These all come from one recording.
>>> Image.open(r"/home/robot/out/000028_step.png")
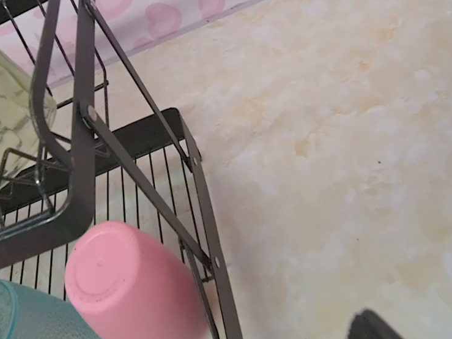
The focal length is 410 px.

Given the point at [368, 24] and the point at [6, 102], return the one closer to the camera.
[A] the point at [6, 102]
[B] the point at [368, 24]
A
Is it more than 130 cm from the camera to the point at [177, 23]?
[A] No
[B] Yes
A
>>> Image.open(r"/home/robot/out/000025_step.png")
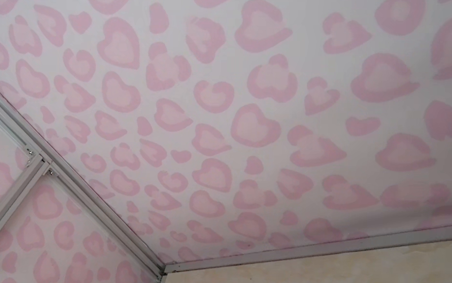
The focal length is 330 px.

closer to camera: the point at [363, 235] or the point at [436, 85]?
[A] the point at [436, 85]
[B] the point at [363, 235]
A
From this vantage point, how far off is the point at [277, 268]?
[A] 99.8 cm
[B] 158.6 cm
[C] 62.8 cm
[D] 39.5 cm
C
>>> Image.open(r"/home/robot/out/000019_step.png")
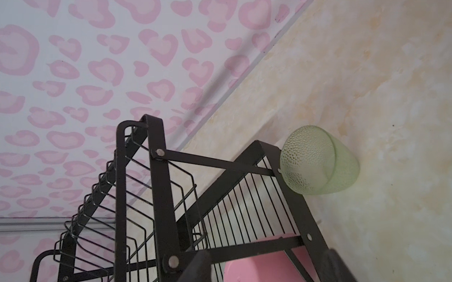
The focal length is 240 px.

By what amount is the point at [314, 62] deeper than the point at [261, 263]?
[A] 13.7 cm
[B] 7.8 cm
A
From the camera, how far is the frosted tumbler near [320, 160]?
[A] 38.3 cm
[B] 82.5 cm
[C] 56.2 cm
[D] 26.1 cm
D
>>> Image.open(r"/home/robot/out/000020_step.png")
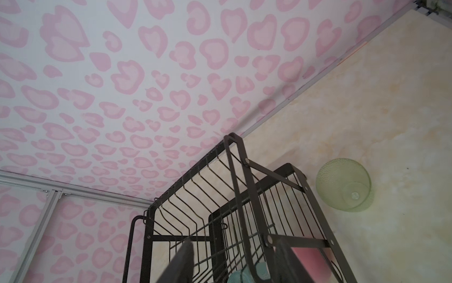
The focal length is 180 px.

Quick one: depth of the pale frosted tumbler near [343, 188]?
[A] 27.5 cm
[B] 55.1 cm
A
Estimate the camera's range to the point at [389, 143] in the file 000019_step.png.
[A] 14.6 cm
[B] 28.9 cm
B
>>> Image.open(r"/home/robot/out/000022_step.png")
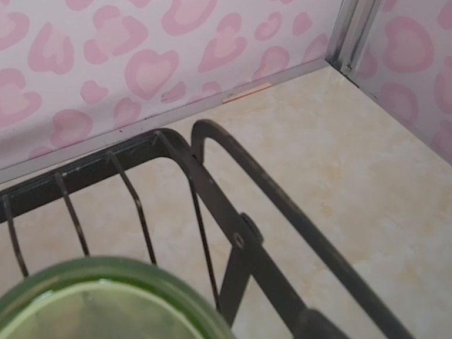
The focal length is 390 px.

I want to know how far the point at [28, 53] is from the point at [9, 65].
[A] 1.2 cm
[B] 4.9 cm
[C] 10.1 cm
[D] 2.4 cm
D
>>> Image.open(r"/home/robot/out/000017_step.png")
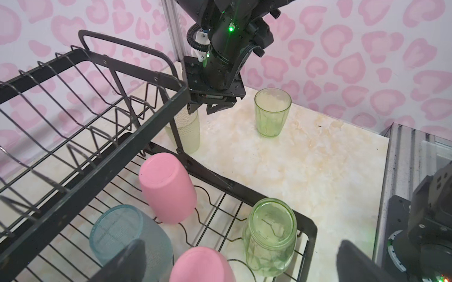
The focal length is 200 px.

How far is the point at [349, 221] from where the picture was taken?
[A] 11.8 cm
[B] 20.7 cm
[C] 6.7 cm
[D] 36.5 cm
D
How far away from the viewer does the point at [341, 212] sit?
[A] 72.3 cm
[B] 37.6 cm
B
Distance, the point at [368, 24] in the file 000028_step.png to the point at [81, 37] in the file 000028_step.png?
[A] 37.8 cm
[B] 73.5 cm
A
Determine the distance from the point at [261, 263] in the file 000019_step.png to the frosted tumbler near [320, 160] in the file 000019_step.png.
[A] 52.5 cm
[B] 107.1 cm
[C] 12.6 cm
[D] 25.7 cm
C
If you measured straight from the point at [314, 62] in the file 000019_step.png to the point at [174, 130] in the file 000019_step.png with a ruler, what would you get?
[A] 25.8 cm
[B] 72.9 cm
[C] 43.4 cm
C
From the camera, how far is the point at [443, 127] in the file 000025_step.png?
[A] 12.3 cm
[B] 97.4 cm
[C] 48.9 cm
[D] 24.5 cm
C
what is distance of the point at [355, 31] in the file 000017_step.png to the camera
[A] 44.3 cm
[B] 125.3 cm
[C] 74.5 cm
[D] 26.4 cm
A
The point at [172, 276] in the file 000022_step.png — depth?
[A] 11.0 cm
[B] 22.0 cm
A
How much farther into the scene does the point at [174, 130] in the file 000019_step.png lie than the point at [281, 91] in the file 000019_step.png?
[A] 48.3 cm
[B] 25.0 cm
B
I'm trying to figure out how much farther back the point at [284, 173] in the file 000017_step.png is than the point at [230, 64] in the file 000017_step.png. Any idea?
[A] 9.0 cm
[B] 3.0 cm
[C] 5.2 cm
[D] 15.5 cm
D
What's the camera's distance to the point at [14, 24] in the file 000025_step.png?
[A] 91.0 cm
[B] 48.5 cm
B
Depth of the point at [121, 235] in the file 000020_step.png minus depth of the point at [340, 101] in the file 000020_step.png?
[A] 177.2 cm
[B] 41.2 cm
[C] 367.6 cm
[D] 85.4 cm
B
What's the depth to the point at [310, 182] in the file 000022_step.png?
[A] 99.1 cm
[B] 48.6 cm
B
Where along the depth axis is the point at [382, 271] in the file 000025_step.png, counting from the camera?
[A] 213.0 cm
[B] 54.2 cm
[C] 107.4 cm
B
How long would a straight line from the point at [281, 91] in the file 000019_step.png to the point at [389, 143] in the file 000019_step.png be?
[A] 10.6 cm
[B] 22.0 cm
B
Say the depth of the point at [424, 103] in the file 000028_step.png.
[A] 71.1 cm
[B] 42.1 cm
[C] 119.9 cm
B
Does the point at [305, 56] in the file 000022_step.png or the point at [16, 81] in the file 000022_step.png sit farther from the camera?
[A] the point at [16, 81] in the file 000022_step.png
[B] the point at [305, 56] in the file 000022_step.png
B
